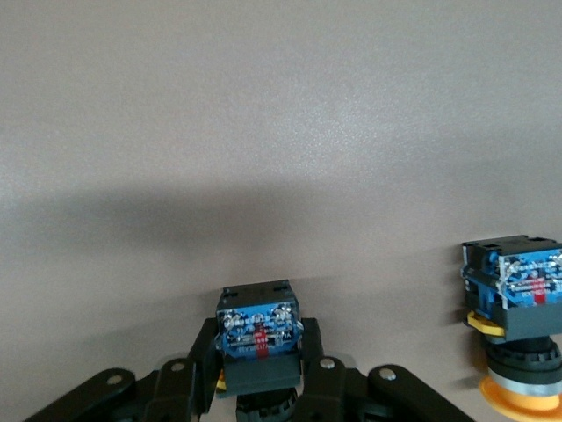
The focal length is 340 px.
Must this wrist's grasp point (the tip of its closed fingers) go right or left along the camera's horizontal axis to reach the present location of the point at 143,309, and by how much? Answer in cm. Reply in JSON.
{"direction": "left", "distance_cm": 5.5}

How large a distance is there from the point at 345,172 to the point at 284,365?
0.288ft

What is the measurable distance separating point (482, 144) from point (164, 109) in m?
0.147

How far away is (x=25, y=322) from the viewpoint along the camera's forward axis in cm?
15.8

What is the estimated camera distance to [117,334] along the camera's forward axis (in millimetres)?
161

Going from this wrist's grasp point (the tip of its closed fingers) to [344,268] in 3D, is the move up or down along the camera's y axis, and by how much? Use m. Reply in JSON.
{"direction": "up", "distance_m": 0.033}

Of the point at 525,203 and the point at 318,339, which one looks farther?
the point at 525,203

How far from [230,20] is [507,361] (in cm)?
19.1

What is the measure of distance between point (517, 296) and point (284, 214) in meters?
0.103

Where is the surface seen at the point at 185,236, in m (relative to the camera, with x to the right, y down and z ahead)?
(-0.045, 0.011, 0.157)

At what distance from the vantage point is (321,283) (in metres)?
0.162

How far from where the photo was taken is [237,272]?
0.524ft

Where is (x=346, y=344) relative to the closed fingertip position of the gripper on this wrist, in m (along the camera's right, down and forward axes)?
(0.042, 0.005, 0.002)

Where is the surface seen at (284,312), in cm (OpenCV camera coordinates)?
(0.1, 4.2, 14.2)

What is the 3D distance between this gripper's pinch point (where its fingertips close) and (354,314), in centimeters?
4.7

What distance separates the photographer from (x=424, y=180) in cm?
15.8

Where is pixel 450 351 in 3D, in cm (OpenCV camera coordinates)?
(8.4, 7.0, 16.9)

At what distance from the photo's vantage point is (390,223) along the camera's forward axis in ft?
0.525

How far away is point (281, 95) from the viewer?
0.151 metres

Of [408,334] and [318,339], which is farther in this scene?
[408,334]

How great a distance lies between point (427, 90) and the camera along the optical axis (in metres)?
0.154

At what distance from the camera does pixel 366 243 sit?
0.161 meters

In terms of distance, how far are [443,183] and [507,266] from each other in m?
0.045

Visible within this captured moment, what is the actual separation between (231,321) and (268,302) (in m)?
0.017
